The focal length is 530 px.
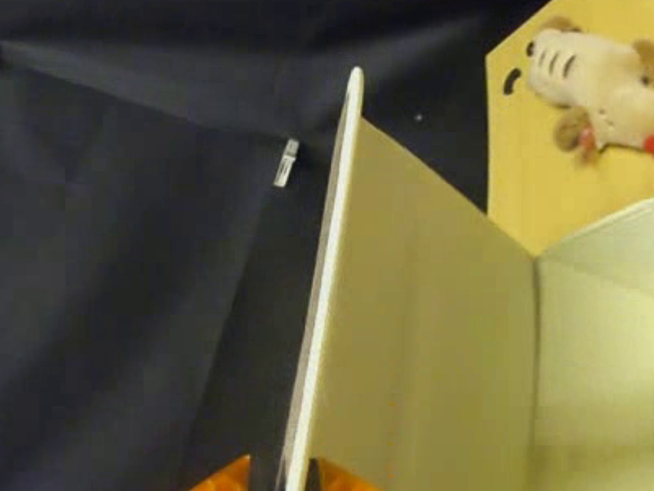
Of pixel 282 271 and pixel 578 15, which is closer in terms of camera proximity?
pixel 578 15

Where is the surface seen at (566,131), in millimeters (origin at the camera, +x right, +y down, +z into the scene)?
(257, -138, 520)

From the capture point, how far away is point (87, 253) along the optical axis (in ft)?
3.049

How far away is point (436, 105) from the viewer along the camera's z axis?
106.4 centimetres

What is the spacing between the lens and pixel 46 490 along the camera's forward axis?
2.533 ft

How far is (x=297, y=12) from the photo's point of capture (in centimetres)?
86.7

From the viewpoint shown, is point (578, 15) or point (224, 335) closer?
point (578, 15)

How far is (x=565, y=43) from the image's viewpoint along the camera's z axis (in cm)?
55.2

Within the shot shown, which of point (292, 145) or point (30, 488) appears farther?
point (292, 145)

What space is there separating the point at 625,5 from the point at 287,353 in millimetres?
854

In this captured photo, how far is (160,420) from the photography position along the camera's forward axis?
87.7cm

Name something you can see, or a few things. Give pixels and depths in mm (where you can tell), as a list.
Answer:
- lid (405, 320)
- small plush dog (609, 88): 469 mm

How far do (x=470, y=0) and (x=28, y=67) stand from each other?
3.029ft

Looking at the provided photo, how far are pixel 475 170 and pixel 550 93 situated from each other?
496 millimetres

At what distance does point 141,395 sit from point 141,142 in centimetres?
57.0

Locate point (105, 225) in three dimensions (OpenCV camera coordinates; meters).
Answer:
(-0.420, -0.043, 0.956)

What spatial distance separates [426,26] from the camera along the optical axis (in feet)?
2.872

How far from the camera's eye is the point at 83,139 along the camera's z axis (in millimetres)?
992
